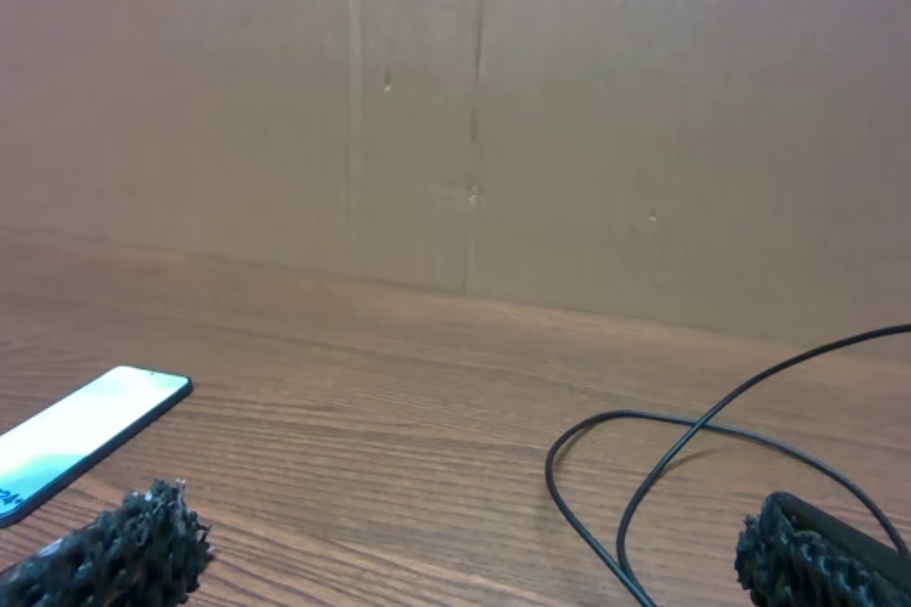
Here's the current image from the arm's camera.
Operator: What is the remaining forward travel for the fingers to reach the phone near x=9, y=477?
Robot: About 0.201m, forward only.
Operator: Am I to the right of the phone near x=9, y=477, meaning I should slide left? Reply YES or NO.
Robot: YES.
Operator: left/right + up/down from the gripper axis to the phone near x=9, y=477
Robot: It's 0.297m left and 0.168m down in the gripper's frame.
